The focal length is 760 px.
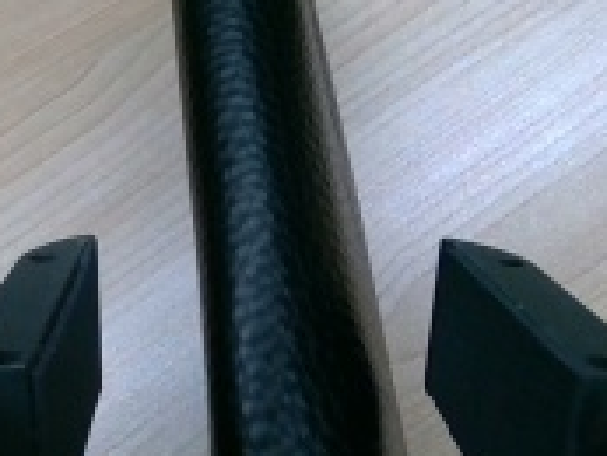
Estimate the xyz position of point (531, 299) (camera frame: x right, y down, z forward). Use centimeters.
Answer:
(2.5, 0.8, 9.0)

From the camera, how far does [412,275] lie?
7.63 inches

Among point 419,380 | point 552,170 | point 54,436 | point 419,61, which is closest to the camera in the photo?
point 54,436

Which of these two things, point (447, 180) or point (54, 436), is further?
point (447, 180)

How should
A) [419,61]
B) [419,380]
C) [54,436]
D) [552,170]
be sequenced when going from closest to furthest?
[54,436]
[419,380]
[552,170]
[419,61]

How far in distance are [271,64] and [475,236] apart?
0.11 metres

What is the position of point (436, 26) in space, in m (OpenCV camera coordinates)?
(0.037, -0.057, 0.227)

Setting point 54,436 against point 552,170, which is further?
point 552,170

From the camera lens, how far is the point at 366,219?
20.2 cm

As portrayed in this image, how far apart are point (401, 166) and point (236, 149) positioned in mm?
119

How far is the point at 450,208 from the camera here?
0.20 metres

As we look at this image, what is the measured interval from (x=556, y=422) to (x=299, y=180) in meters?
0.04

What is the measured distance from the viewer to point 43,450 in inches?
2.85

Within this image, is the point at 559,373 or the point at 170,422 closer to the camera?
the point at 559,373

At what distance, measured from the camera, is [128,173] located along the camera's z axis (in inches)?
8.58

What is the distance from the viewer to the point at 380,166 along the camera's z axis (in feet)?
0.68

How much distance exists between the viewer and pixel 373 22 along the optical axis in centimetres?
23.1

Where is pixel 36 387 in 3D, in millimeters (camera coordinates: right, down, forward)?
(-26, 15, 71)

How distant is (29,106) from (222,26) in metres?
0.15

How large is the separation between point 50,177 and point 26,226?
17 mm

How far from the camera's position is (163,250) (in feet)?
0.67

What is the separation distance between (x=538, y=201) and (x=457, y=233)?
0.02m

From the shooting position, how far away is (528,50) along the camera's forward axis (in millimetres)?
219
